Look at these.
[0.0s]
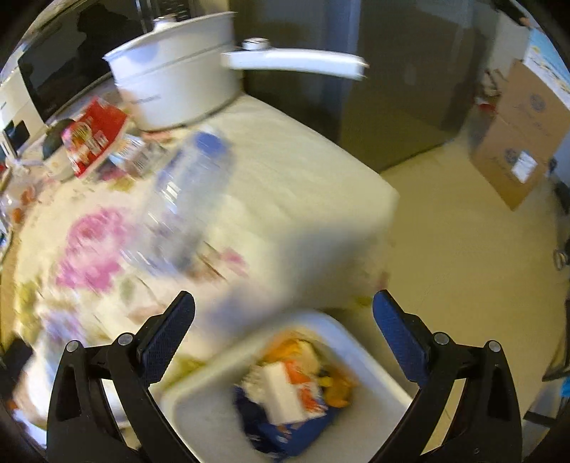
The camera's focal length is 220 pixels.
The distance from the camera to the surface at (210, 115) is 31 cm.
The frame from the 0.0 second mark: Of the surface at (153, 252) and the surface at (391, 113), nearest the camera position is the surface at (153, 252).
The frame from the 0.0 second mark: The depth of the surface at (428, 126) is 53 cm.
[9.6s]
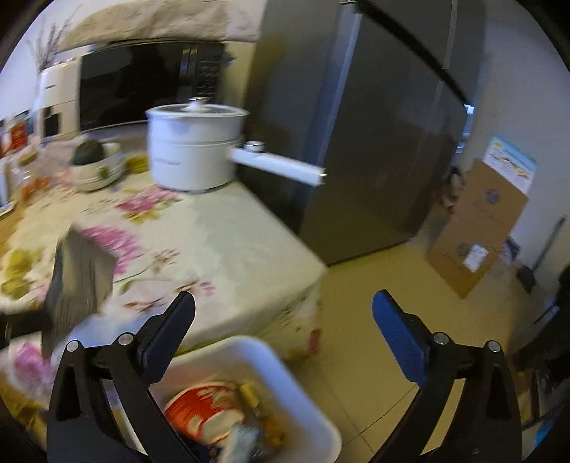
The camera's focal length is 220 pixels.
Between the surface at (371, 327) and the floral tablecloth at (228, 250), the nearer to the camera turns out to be the floral tablecloth at (228, 250).
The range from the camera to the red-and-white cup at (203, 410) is 23 cm.
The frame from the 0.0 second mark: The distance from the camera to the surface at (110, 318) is 15 cm.
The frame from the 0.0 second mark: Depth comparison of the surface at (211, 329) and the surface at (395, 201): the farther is the surface at (395, 201).
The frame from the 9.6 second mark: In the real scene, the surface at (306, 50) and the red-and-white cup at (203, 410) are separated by 77 cm, point to point.
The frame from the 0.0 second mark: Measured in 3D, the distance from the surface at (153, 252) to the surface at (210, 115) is 25 cm.
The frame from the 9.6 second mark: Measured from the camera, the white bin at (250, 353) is 27 cm away.
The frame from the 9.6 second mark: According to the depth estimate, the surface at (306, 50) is 42 cm from the camera.
